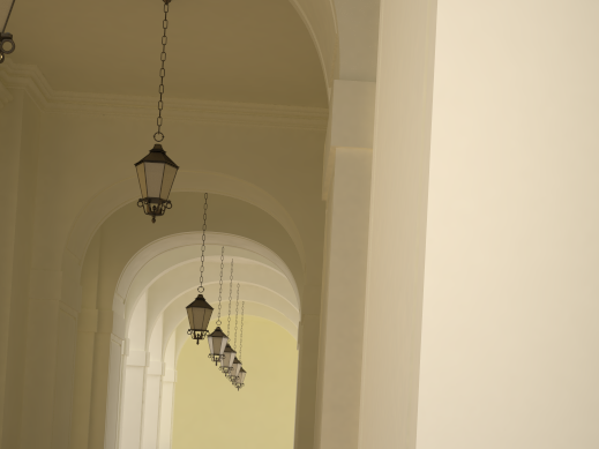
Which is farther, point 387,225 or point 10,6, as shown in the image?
point 10,6

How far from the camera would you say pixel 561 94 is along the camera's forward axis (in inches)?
76.2

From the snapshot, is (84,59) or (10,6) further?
(84,59)

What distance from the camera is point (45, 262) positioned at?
15.0 m

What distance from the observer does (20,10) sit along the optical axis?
41.4 ft

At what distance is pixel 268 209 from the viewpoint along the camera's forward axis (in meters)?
16.4

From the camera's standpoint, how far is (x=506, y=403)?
5.95ft

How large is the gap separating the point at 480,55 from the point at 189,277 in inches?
1064

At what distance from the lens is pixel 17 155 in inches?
562

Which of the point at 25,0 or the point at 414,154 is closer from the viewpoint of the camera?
the point at 414,154

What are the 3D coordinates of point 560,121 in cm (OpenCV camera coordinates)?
(48, -19, 192)

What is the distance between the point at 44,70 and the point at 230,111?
266 cm

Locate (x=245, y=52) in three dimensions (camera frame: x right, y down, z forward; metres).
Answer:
(-0.68, -2.14, 13.45)

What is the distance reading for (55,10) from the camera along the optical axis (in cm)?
1256

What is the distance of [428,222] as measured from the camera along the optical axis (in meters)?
1.88

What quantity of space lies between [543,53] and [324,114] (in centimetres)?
1348

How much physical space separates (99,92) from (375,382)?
13183 mm

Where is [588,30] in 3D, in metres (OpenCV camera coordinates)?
(0.54, -0.35, 1.96)

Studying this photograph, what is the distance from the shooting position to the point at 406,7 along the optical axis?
101 inches

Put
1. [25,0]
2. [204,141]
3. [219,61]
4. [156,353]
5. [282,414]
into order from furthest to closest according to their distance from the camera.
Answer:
[282,414]
[156,353]
[204,141]
[219,61]
[25,0]

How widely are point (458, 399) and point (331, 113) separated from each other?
5002 mm

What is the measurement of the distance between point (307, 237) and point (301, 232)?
0.11 m

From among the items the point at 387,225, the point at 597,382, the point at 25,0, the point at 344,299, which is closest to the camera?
the point at 597,382
